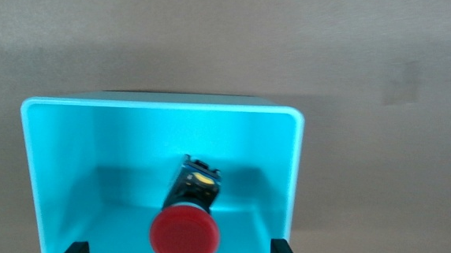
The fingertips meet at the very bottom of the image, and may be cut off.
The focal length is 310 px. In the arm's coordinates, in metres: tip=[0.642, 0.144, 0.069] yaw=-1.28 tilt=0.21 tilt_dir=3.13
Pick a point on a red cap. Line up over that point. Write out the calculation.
Red cap: pixel (184, 231)
Where the gripper would land: (182, 245)
Error right in the image ≈ 0.002 m
Error up in the image ≈ 0.009 m
Image right, in the arm's axes = (cos(yaw), sin(yaw)) = (cos(-1.28), sin(-1.28)) = (0.287, -0.958)
Image up, in the arm's axes = (-sin(yaw), cos(yaw)) = (0.958, 0.287)
Move = error right · image right + error up · image up = 0.002 · (0.287, -0.958) + 0.009 · (0.958, 0.287) = (0.009, 0.001) m
Goal = tip + move = (0.642, 0.144) + (0.009, 0.001) = (0.651, 0.145) m
Length of the move = √(0.009² + 0.001²) = 0.009 m
Lined up before moving (within 0.02 m)? 0.009 < 0.02, so yes
